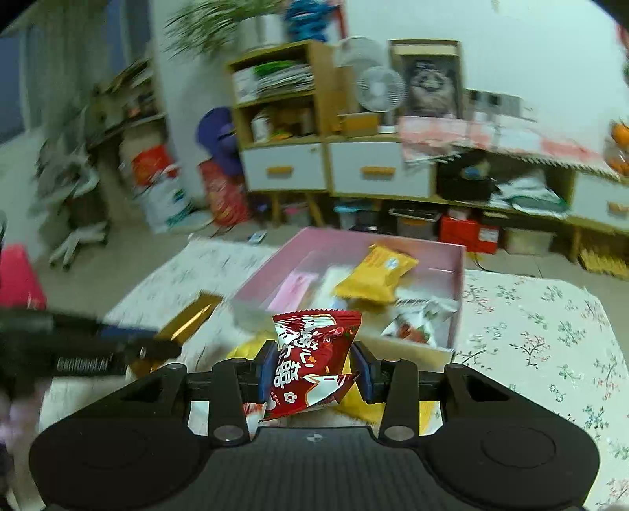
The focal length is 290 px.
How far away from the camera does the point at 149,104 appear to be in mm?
1473

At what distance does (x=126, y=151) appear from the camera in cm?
140.0

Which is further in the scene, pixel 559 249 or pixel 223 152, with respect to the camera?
pixel 223 152

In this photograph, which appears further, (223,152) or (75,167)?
(75,167)

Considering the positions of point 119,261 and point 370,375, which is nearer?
point 370,375

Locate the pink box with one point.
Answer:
[458,275]

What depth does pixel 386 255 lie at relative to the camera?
0.364 meters

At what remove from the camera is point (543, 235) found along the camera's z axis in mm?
846

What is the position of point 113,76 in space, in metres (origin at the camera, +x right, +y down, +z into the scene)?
(-1.574, -1.566, 1.446)

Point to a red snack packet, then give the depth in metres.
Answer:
(311, 362), 0.126 metres

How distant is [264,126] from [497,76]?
98.0 cm

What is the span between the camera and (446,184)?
0.883 meters

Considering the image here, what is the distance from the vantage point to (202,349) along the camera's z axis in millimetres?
330

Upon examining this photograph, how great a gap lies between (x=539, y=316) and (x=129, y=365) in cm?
42.2

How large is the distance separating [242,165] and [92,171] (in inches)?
46.70

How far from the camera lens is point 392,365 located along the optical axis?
3.69 inches

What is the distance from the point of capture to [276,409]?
0.117 m

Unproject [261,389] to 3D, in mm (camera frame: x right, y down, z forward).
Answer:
(-18, 36, 89)

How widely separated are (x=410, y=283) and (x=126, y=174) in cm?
182.6
